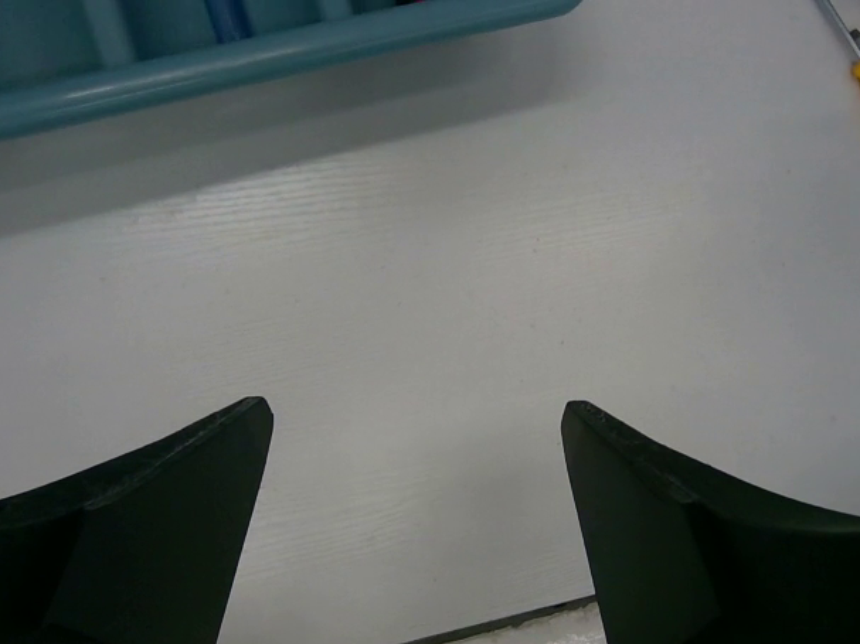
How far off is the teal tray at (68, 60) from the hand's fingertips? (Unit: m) approximately 0.330 m
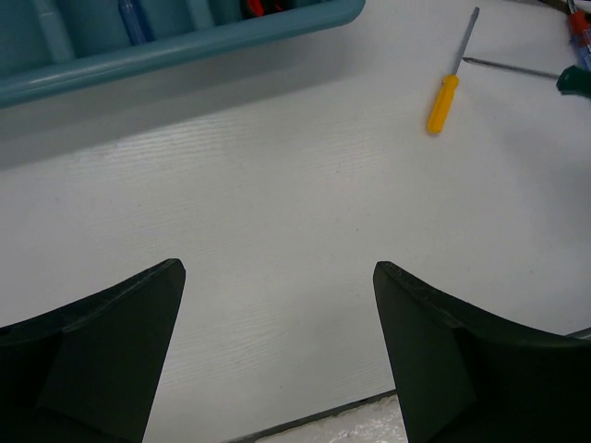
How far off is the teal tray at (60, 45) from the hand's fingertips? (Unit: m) approximately 0.285 m
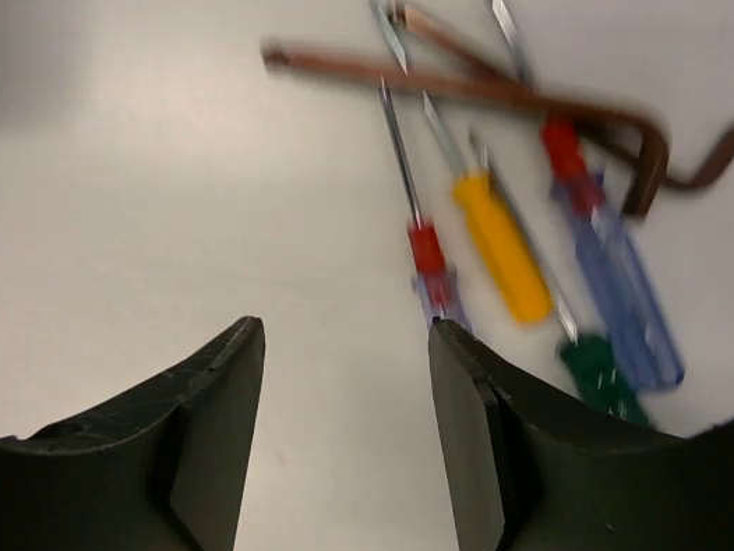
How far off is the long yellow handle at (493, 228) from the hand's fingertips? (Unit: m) approximately 0.109 m
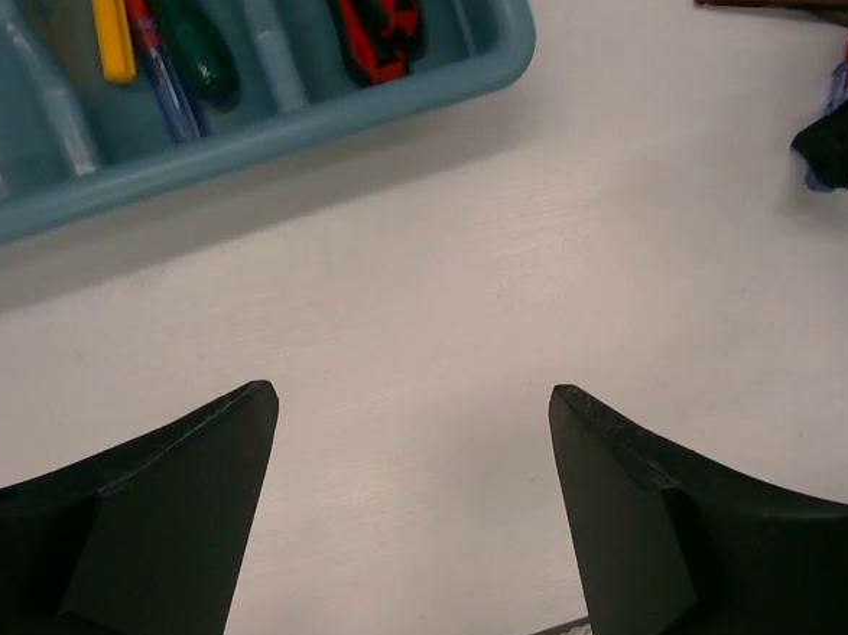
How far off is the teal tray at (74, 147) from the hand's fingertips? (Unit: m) approximately 0.273 m
